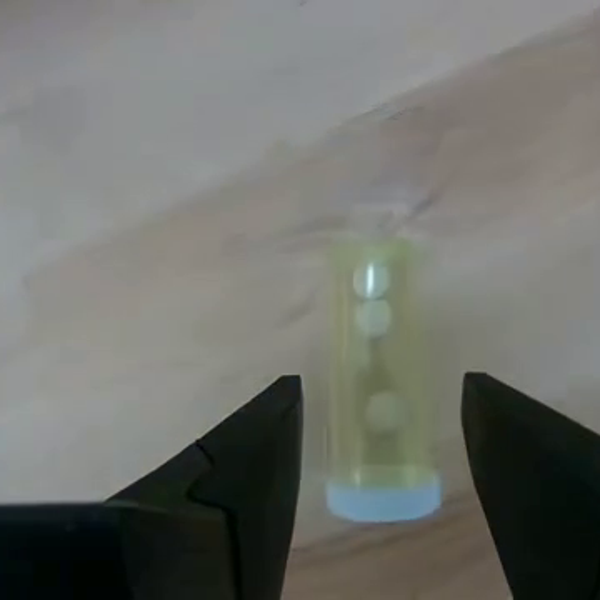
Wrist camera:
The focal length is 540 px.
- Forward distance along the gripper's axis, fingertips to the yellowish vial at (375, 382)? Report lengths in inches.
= 1.1
